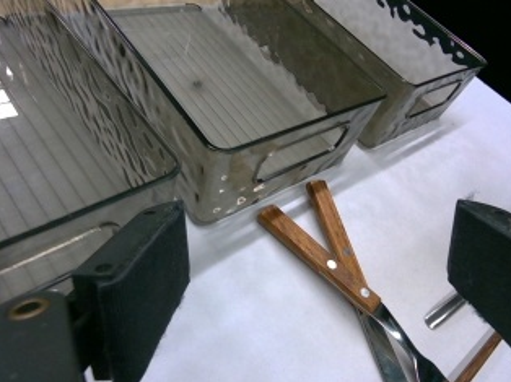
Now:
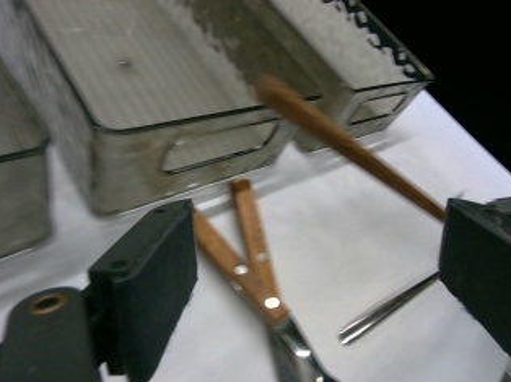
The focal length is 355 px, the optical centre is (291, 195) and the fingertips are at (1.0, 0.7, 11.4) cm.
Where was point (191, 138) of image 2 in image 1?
[279, 149]
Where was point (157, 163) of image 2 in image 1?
[252, 173]
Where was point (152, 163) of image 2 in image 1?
[248, 174]
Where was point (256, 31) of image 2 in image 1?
[315, 39]
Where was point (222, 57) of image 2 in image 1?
[280, 67]
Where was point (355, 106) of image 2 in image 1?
[414, 100]
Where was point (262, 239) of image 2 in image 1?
[344, 235]
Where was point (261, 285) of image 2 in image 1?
[351, 277]
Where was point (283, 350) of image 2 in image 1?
[378, 335]
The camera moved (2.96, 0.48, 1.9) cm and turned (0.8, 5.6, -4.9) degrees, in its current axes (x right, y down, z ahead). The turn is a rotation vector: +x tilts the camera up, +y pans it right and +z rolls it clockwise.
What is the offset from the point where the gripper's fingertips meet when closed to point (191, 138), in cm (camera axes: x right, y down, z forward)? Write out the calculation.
In image 1: (279, 149)
Lens distortion: small
Corrected for the turn = (279, 149) rotated by (-0.8, -5.6, 4.9) degrees = (248, 151)
Shift in x = 248 − 191 = 57 px
Pixels from centre = 248 − 291 = -43 px
Depth = (focal length × move right − pixels from centre × move ahead) / shift = (355 × 2.96 − (-43) × 1.9) / 57 = (1050.8 − (-81.7)) / 57 = 1132.5 / 57 = 19.9 cm
Right of the camera = (x − centre x) × depth / focal length = (191 − 291) × 19.9 / 355 = -5.6 cm
Down from the camera = (y − centre y) × depth / focal length = (138 − 195) × 19.9 / 355 = -3.2 cm
Offset = (right, down, depth) − fingertips = (-5.6, -3.2, 19.9) − (1.0, 0.7, 11.4) = (-6.6, -3.9, 8.5) cm
Would closing now pinch that exact spot? no
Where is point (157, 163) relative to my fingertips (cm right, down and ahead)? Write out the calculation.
In image 1: (252, 173)
Lens distortion: small
Corrected for the turn = (252, 173) rotated by (-0.8, -5.6, 4.9) degrees = (218, 173)
Shift in x = 218 − 157 = 61 px
Pixels from centre = 218 − 291 = -73 px
Depth = (focal length × move right − pixels from centre × move ahead) / shift = (355 × 2.96 − (-73) × 1.9) / 61 = (1050.8 − (-138.7)) / 61 = 1189.5 / 61 = 19.5 cm
Right of the camera = (x − centre x) × depth / focal length = (157 − 291) × 19.5 / 355 = -7.4 cm
Down from the camera = (y − centre y) × depth / focal length = (163 − 195) × 19.5 / 355 = -1.8 cm
Offset = (right, down, depth) − fingertips = (-7.4, -1.8, 19.5) − (1.0, 0.7, 11.4) = (-8.4, -2.5, 8.1) cm
Would closing now pinch that exact spot? no
